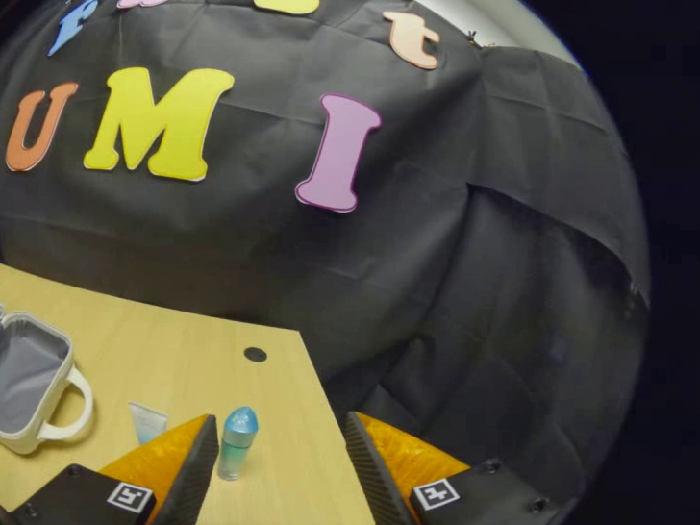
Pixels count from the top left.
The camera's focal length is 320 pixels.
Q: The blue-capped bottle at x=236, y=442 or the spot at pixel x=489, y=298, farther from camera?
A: the spot at pixel x=489, y=298
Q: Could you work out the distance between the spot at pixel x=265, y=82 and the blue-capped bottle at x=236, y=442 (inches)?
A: 31.1 inches
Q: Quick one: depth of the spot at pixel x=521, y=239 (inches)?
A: 31.4 inches
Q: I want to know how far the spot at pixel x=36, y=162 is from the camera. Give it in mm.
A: 459 millimetres
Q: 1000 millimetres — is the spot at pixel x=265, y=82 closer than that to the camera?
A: yes
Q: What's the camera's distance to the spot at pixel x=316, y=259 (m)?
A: 0.802 metres
